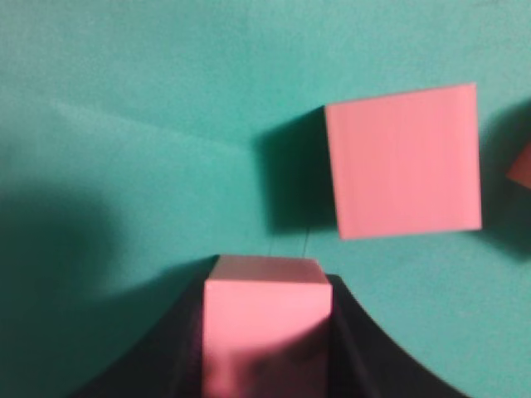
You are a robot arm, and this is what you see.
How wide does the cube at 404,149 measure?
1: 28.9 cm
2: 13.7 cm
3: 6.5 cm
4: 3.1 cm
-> 4
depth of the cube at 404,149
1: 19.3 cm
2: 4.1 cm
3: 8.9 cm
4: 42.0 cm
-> 3
